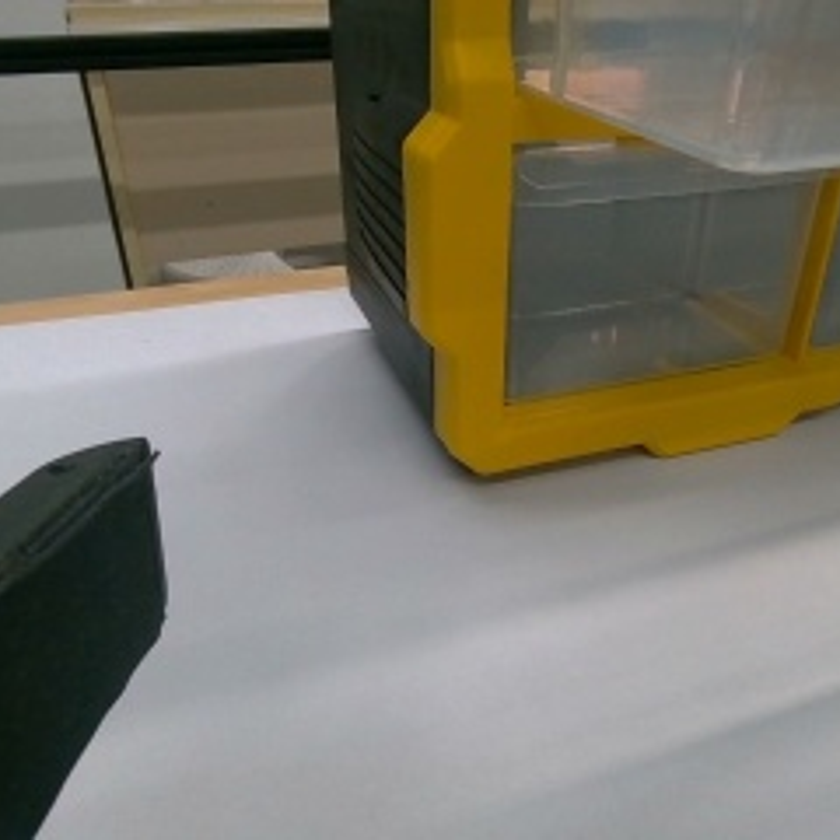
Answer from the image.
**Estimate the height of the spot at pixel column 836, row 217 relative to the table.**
8 cm

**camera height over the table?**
14 cm

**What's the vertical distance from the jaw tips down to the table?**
8 cm

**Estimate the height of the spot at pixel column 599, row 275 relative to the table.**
6 cm

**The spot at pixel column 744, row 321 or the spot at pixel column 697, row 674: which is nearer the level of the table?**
The spot at pixel column 697, row 674

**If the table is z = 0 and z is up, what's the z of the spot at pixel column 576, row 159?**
10 cm

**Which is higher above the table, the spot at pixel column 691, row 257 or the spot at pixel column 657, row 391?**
The spot at pixel column 691, row 257

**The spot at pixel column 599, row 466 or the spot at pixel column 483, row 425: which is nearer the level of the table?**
The spot at pixel column 599, row 466

